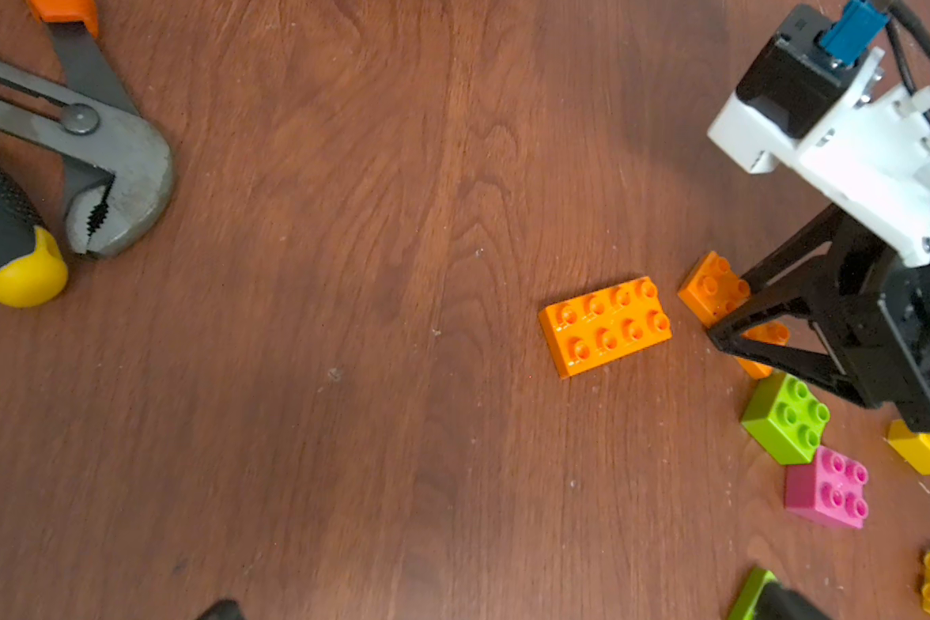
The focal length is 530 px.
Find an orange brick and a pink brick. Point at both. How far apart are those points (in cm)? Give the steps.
Orange brick: pixel (610, 323), depth ≈ 26.2 cm
Pink brick: pixel (826, 485), depth ≈ 27.5 cm
Gap across the image ≈ 13.8 cm
Depth gap = 27.5 - 26.2 = 1.3 cm
Total distance = sqrt(gap across the image^2 + depth gap^2) = sqrt(13.8^2 + 1.3^2) = 13.9 cm
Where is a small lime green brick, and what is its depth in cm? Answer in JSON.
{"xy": [784, 419], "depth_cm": 26.9}
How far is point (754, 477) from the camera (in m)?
0.276
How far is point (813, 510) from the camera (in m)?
0.269
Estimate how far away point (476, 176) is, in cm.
26.4
